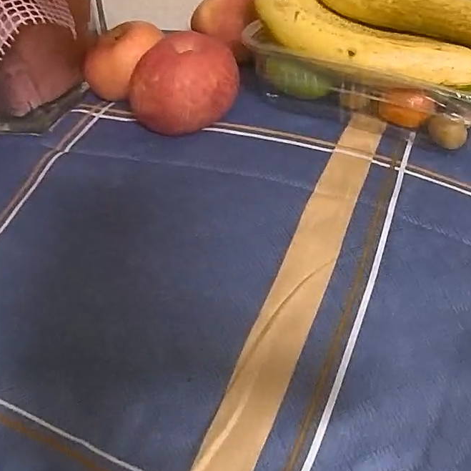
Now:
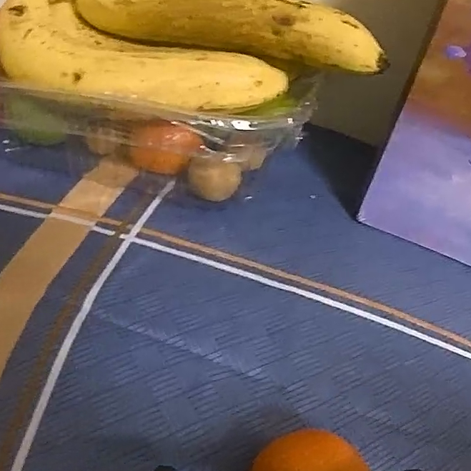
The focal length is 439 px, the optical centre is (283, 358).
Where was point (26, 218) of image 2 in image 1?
[315, 151]
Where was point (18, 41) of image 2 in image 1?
[290, 20]
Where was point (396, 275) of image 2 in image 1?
out of view
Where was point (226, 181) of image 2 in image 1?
[460, 136]
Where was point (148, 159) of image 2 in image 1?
[393, 114]
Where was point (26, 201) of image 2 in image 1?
[308, 139]
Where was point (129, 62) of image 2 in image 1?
[389, 47]
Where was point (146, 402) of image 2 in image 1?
[442, 270]
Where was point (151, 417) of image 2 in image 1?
[446, 279]
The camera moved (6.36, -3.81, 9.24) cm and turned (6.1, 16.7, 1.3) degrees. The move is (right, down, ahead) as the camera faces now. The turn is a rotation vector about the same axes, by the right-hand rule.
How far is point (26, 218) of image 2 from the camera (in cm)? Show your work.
Same point in image 1: (315, 151)
Lens distortion: too large to triangulate
Estimated depth ≈ 17.5 cm
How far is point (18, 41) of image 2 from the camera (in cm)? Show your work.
Same point in image 1: (290, 20)
Lens distortion: too large to triangulate
Estimated depth ≈ 14.5 cm
